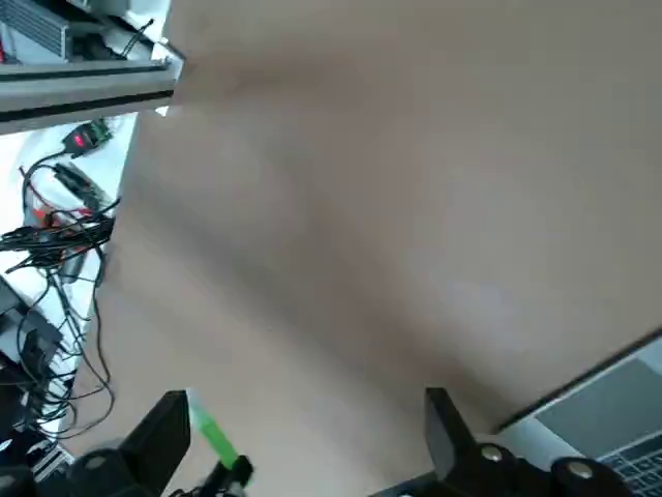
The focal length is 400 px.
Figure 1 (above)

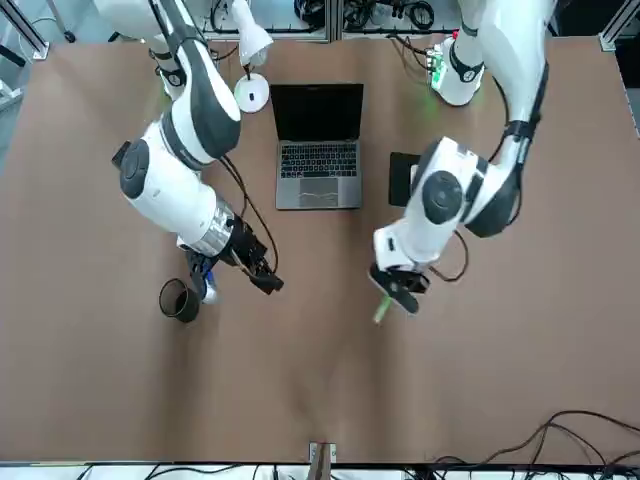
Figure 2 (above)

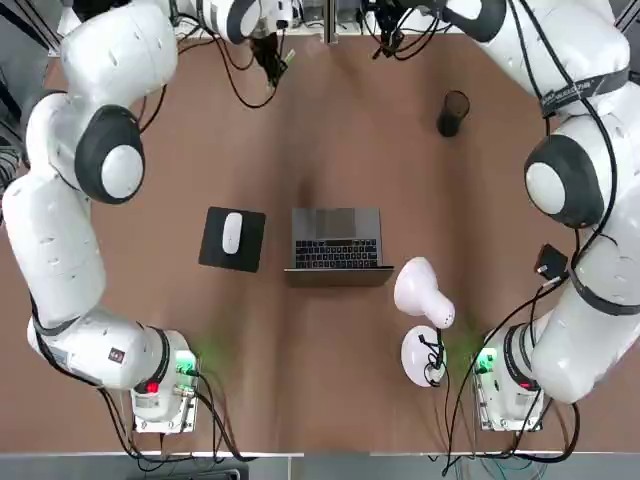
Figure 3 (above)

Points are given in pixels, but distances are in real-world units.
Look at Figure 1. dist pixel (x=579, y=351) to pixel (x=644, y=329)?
Taking depth into account, pixel (x=579, y=351) and pixel (x=644, y=329) are 6.3 cm apart.

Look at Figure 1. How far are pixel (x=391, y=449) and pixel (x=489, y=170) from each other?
Going straight from pixel (x=391, y=449) to pixel (x=489, y=170) covers 44.3 cm.

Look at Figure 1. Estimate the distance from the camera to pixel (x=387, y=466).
The camera is separated from pixel (x=387, y=466) by 62.2 cm.

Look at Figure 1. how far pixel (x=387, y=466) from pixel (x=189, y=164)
A string stretched from pixel (x=387, y=466) to pixel (x=189, y=164) would measure 53.5 cm.

